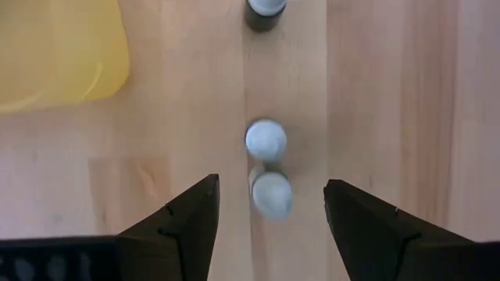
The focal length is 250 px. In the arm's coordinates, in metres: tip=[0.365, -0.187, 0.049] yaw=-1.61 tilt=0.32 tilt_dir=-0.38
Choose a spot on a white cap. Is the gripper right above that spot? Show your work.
White cap: pixel (266, 136)
Where the gripper would land: (275, 187)
Error right in the picture ~ -0.004 m
Error up in the picture ~ 0.022 m
Picture right, in the arm's axes = (cos(yaw), sin(yaw)) = (cos(-1.61), sin(-1.61)) = (-0.039, -0.999)
Picture up, in the arm's axes = (-sin(yaw), cos(yaw)) = (0.999, -0.039)
Move = error right * picture right + error up * picture up = -0.004 * (-0.039, -0.999) + 0.022 * (0.999, -0.039) = (0.022, 0.003) m
New position = tip + move = (0.365, -0.187) + (0.022, 0.003) = (0.387, -0.184) m
Distance to move = sqrt(0.022**2 + 0.003**2) = 0.022 m
Lined up (within 0.02 m)? 0.022 >= 0.02, so no
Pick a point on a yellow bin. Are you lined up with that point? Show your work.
Yellow bin: pixel (39, 33)
Where the gripper would land: (275, 187)
Error right in the picture ~ -0.115 m
Error up in the picture ~ 0.075 m
Picture right, in the arm's axes = (cos(yaw), sin(yaw)) = (cos(-1.61), sin(-1.61)) = (-0.039, -0.999)
Picture up, in the arm's axes = (-sin(yaw), cos(yaw)) = (0.999, -0.039)
Move = error right * picture right + error up * picture up = -0.115 * (-0.039, -0.999) + 0.075 * (0.999, -0.039) = (0.079, 0.112) m
New position = tip + move = (0.365, -0.187) + (0.079, 0.112) = (0.444, -0.075) m
Distance to move = sqrt(0.079**2 + 0.112**2) = 0.137 m
Lined up (within 0.02 m)? 0.137 >= 0.02, so no
